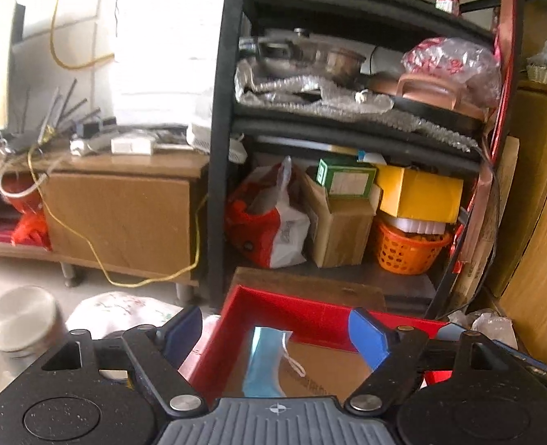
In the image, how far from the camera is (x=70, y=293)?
2.381 feet

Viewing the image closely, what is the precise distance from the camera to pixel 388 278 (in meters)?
0.742

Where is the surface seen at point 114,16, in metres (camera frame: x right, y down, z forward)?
(-0.522, -0.688, 0.737)

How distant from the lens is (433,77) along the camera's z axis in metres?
0.436

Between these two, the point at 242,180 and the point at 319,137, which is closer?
the point at 319,137

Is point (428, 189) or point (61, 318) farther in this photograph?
point (428, 189)

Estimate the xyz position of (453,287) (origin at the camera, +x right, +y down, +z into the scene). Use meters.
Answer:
(0.466, 0.162, 0.678)

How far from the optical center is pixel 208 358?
0.919 feet

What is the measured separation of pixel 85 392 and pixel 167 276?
0.647 metres

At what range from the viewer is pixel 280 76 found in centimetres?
49.7

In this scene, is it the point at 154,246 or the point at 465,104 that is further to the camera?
the point at 154,246

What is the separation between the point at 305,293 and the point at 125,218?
412 mm

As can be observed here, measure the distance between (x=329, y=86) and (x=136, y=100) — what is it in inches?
24.17

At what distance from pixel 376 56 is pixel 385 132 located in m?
0.435

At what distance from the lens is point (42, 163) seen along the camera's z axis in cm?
55.8

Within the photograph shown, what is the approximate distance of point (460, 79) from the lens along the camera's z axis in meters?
0.441

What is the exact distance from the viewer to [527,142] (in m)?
0.612

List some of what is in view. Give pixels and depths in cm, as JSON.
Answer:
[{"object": "blue face mask", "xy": [263, 360], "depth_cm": 30.0}, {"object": "red box", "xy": [299, 314], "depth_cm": 36.5}, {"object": "metal can", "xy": [22, 326], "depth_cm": 13.0}, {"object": "orange basket", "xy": [408, 252], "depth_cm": 72.6}, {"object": "black shelf rack", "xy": [222, 128], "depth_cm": 52.0}]
